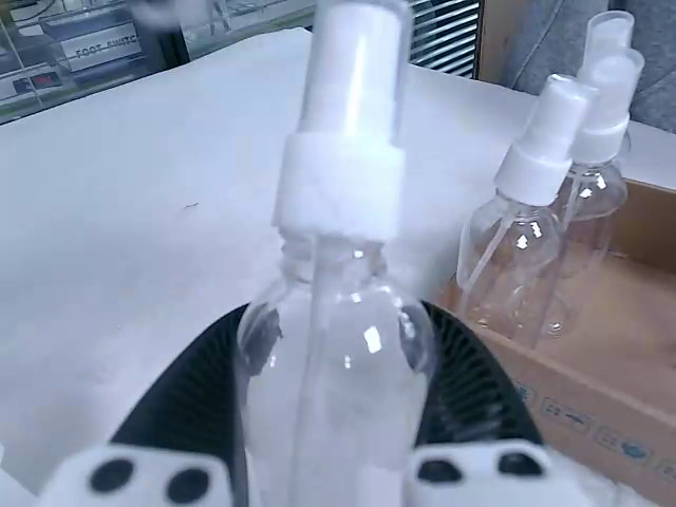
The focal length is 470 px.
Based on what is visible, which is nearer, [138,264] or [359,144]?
[359,144]

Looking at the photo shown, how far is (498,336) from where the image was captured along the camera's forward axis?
212mm

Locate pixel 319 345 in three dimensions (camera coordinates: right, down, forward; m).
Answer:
(-0.006, 0.019, 0.101)

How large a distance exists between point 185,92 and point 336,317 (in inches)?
25.08

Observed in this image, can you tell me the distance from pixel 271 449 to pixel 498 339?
0.13 metres

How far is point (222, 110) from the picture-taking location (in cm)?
59.7

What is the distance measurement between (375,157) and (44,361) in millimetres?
285

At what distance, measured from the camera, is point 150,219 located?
40.9cm

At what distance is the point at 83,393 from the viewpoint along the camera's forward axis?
271mm

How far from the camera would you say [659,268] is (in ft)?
1.07

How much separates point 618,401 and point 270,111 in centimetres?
50.7

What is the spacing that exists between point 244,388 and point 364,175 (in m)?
0.05

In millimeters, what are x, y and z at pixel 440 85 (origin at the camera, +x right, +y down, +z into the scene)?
(127, -228, 643)

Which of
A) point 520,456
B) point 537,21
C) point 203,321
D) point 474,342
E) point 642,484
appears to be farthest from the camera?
point 537,21

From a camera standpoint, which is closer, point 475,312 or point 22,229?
point 475,312

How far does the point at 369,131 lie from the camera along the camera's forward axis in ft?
0.30

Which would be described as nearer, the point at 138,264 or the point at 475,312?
the point at 475,312

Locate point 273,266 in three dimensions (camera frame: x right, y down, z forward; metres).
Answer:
(-0.056, 0.010, 0.358)

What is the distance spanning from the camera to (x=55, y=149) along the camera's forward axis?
52.2 cm

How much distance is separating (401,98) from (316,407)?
55.8 centimetres

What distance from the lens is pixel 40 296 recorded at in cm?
33.5

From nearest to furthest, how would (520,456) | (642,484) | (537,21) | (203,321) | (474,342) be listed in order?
1. (520,456)
2. (474,342)
3. (642,484)
4. (203,321)
5. (537,21)

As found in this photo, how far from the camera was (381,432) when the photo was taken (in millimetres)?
107
